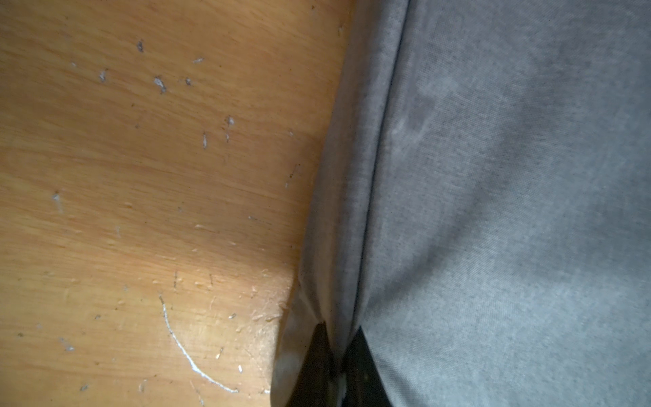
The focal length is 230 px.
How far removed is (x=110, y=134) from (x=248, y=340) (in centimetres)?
12.5

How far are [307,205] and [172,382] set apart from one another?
120mm

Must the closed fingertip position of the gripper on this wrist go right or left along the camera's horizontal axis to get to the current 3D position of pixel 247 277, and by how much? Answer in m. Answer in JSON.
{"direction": "left", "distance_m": 0.046}

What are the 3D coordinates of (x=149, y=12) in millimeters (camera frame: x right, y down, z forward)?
(-88, -88, 112)

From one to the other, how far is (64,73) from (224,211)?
0.093 meters

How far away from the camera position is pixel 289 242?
135 mm

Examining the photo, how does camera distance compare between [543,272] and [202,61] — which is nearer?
[543,272]

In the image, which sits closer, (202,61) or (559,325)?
(559,325)

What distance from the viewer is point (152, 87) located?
0.375 ft

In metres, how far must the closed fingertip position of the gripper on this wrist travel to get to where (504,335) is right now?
0.074

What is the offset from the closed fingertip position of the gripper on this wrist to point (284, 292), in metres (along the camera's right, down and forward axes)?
(-0.026, 0.000, 0.041)

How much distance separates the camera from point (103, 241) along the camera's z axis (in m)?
0.115

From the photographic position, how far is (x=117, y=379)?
0.122 metres

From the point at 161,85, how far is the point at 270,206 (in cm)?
7.9

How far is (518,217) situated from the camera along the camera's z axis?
9.0 centimetres

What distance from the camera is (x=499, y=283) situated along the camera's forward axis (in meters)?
0.092

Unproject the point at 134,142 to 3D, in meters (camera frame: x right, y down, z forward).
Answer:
(-0.097, -0.028, 0.115)

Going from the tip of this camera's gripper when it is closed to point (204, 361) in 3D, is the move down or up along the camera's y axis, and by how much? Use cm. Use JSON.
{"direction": "down", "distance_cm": 3.5}

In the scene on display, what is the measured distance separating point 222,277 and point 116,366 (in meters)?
0.069

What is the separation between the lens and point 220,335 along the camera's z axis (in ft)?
0.430

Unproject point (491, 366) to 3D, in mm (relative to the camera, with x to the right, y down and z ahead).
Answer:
(71, 67, 99)

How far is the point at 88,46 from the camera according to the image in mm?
108

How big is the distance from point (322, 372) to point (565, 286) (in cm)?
10.5

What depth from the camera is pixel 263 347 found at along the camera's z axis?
13.7 cm
